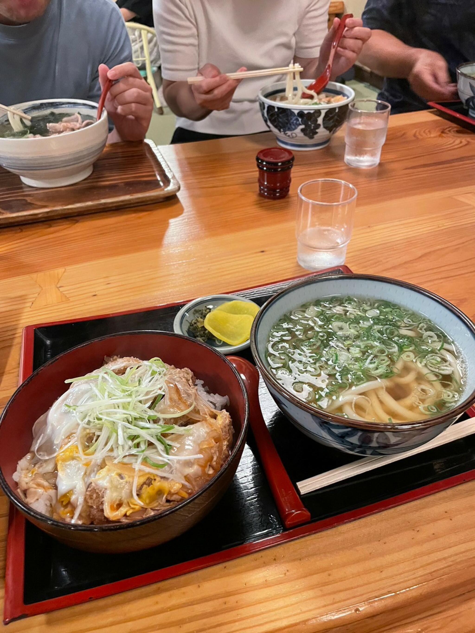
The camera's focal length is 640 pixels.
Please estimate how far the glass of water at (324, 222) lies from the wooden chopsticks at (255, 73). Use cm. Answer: 35.0 centimeters
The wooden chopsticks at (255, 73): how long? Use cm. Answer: 18.9 centimeters
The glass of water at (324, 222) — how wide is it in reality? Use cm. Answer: 7.2 centimeters
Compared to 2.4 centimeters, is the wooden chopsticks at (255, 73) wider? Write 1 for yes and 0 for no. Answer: 0
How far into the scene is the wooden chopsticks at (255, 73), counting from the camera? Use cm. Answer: 103.4 centimeters
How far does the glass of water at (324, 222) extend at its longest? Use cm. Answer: 11.8 centimeters
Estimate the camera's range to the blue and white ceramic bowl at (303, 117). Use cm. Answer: 101.5 centimeters
